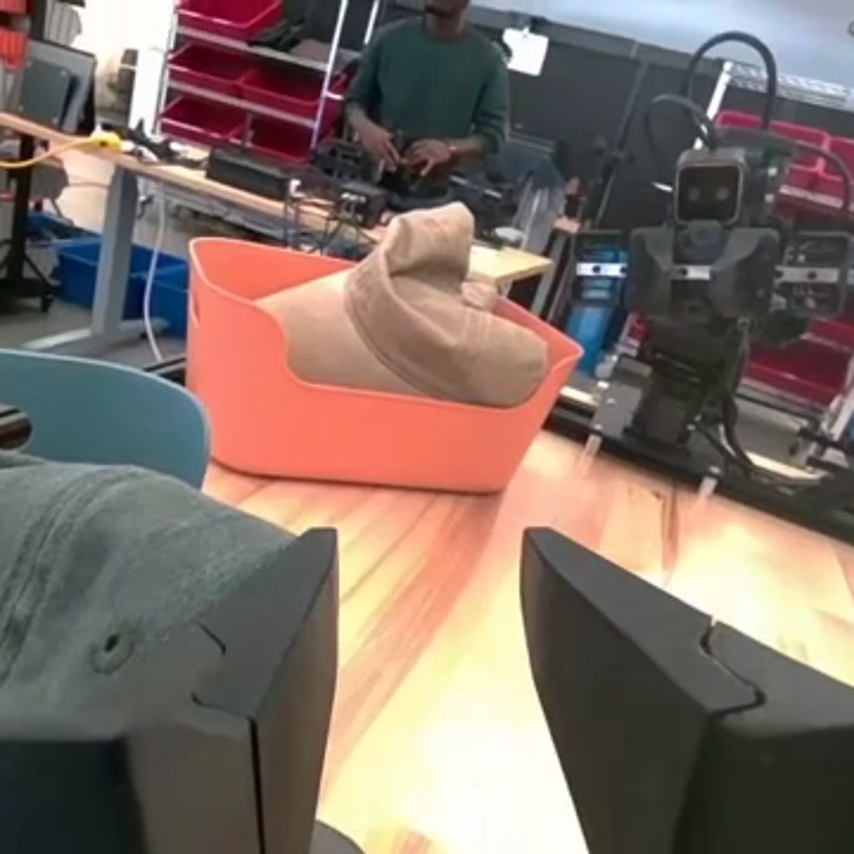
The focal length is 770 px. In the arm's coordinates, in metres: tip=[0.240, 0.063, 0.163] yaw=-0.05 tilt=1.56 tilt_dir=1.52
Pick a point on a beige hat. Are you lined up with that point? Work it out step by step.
Beige hat: at (392, 323)
Where the gripper would land, going straight down: below the image
Gap right in the image ≈ 0.020 m
Gap up in the image ≈ 0.409 m
Image right, in the arm's axes = (cos(yaw), sin(yaw)) = (cos(-0.05), sin(-0.05)) = (0.999, -0.050)
Image up, in the arm's axes = (-sin(yaw), cos(yaw)) = (0.050, 0.999)
Move = gap right · image right + gap up · image up = 0.020 · (0.999, -0.050) + 0.409 · (0.050, 0.999) = (0.040, 0.408) m
Target = tip + move = (0.240, 0.063) + (0.040, 0.408) = (0.280, 0.471) m
Length of the move = √(0.040² + 0.408²) = 0.410 m
Lined up (within 0.02 m)? 0.410 ≥ 0.02, so no
